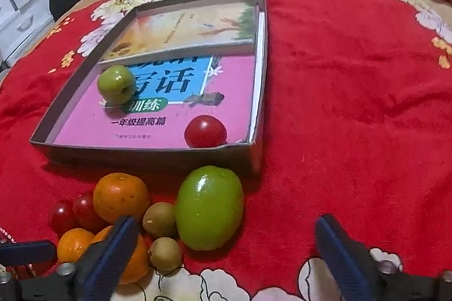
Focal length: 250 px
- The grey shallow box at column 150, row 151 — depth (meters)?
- about 0.158 meters
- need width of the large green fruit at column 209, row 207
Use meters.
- about 0.044 meters
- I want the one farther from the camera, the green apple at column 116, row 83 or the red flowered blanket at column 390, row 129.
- the green apple
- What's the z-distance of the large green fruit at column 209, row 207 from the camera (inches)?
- about 5.5 inches
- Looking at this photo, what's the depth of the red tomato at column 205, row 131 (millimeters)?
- about 170 millimeters
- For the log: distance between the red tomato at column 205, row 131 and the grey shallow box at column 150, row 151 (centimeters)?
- about 4.0 centimeters
